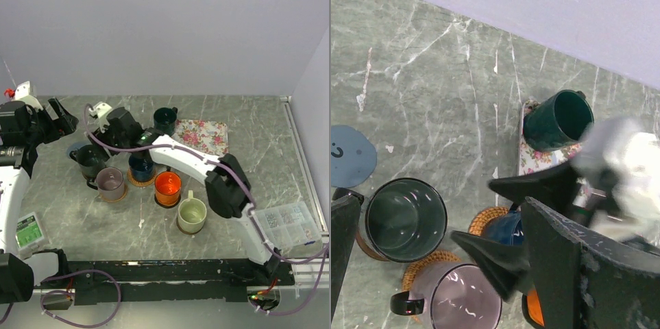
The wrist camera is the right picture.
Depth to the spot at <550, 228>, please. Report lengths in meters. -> 0.110 m
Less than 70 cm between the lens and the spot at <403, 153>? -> Yes
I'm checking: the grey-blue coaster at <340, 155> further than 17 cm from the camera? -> Yes
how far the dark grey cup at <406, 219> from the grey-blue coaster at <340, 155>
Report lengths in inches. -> 4.8 in
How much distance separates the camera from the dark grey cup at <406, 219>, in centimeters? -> 38.2 cm
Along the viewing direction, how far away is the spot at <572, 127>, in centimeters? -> 53.8 cm
